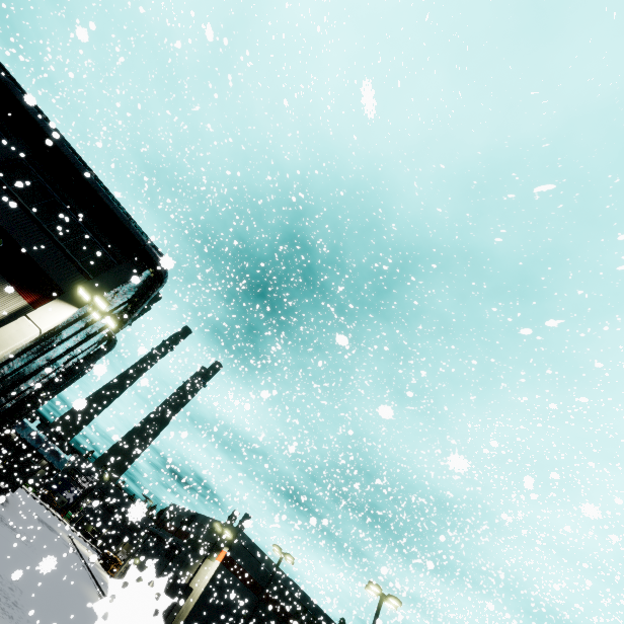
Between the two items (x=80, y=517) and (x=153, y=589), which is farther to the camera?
(x=80, y=517)

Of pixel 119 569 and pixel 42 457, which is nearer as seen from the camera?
pixel 119 569

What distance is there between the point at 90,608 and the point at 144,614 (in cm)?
3582

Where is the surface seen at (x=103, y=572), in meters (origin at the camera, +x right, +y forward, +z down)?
(-27.92, 43.65, 34.92)

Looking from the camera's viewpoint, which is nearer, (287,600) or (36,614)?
(36,614)

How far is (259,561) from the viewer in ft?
122

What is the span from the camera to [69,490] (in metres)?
74.5

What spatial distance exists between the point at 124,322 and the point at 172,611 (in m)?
31.2

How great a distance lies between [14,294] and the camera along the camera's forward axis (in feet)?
49.8

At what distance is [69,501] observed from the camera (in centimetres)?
7416

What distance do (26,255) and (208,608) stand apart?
3695cm

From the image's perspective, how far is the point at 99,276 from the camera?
17558 mm

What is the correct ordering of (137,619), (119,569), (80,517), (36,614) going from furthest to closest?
(80,517) → (119,569) → (36,614) → (137,619)

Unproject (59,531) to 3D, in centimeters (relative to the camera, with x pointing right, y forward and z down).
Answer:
(-3808, 4898, 3298)

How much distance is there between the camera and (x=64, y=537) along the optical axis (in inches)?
1866

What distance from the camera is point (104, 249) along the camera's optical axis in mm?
18296

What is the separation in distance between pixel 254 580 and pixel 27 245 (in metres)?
39.9

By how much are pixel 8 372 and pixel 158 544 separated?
3879 centimetres

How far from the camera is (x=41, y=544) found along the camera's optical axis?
1212 inches

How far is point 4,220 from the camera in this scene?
15.7 metres

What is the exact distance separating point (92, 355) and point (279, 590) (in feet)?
112

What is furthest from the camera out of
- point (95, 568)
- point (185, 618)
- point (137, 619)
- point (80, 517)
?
point (80, 517)

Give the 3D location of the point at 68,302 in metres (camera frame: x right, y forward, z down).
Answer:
(-12.27, 16.29, -0.51)
